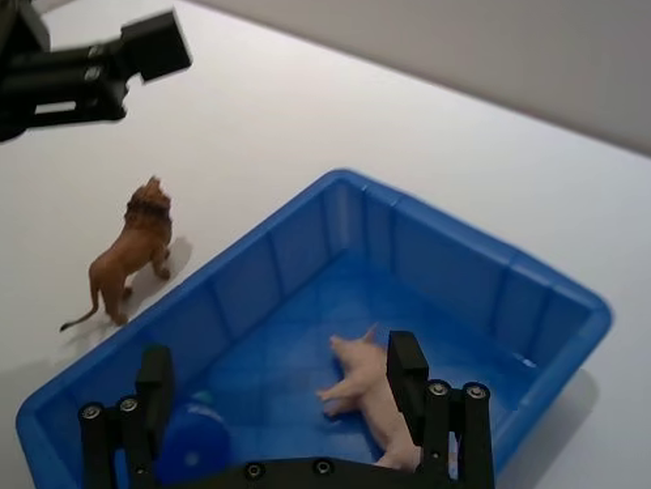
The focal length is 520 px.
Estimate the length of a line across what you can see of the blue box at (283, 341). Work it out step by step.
Real size ≈ 26.9 cm
Endpoints: (58, 376), (593, 293)
Apparent size = √((593 - 58)² + (376 - 293)²) = 541 px
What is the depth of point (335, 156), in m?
0.461
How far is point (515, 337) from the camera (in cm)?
29.3
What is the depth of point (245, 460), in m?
0.284
